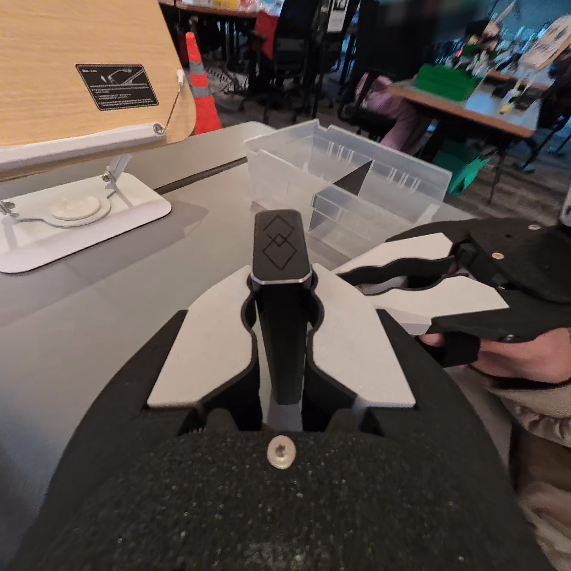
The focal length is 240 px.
**What is the depth value of the spot at pixel 223,17?**
2.171 m

**Assess if the spot at pixel 497,360 is at a larger distance from the camera than the spot at pixel 291,36.**
no

**How far back from the lens is the spot at pixel 387,467?**
0.047 m

